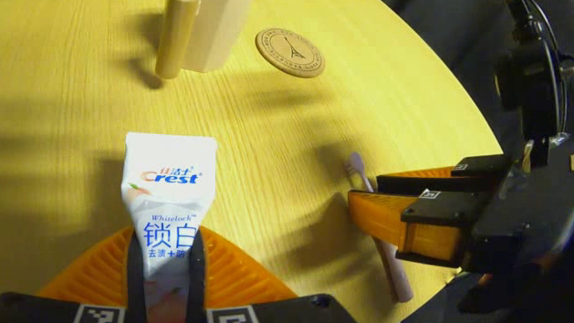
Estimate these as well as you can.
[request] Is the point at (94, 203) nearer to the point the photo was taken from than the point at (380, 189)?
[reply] Yes
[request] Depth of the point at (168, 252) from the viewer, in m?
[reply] Maybe 0.123 m.
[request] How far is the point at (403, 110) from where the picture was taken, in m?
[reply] That's 0.401 m.
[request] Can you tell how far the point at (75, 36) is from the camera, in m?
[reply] It's 0.206 m away.
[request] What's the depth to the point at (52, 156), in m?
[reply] About 0.157 m from the camera.
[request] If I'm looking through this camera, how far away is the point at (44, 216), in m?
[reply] The depth is 0.140 m.
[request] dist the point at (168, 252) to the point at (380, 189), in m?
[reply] The distance is about 0.207 m.
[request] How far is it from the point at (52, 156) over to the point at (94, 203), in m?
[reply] roughly 0.052 m
